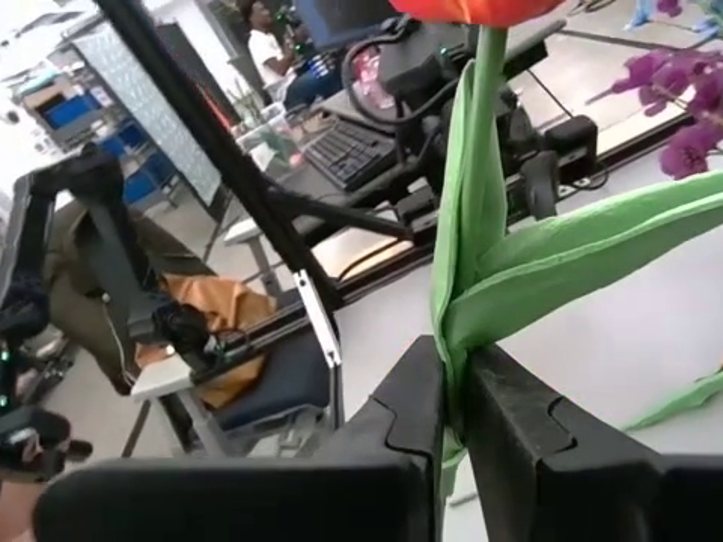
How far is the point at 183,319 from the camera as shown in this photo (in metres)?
0.793

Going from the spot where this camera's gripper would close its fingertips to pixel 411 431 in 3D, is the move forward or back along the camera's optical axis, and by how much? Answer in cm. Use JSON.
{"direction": "back", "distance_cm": 4.5}

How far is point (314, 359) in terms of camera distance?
4.166ft

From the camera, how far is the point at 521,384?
7.6 centimetres

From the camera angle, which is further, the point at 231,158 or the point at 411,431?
the point at 231,158

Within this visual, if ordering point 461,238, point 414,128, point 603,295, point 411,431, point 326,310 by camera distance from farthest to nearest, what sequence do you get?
point 326,310, point 603,295, point 414,128, point 461,238, point 411,431

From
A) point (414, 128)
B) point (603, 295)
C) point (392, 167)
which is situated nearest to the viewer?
point (414, 128)

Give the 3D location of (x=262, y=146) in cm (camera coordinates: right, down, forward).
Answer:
(-26.7, -34.2, 137.6)

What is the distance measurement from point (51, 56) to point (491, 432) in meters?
4.694

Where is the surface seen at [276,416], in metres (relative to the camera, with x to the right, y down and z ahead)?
(-0.212, 0.369, 1.265)

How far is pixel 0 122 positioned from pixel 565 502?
440.6 cm

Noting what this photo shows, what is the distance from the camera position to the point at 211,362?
83.3 cm

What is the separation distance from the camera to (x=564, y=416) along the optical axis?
6.6 centimetres

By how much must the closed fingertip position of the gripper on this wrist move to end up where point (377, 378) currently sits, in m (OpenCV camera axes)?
(0.002, 0.124, 0.542)

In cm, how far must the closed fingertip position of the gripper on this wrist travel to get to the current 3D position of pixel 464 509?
40.4

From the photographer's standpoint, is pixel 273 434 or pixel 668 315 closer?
pixel 668 315

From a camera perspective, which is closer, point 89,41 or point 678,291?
point 678,291

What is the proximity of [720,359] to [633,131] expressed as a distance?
47.2 centimetres

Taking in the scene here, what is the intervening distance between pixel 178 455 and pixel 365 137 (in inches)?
37.74

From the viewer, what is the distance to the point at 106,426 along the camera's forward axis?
8.794ft

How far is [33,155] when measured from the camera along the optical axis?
3.651 m

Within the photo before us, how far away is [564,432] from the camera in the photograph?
6.1cm

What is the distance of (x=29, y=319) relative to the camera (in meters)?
0.598

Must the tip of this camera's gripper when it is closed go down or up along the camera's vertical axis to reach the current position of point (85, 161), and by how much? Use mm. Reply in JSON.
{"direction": "up", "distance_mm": 168}

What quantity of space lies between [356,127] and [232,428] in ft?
2.802

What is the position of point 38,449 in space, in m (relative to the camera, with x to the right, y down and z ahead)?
(-0.318, 0.176, 0.510)

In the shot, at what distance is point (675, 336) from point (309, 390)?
900mm
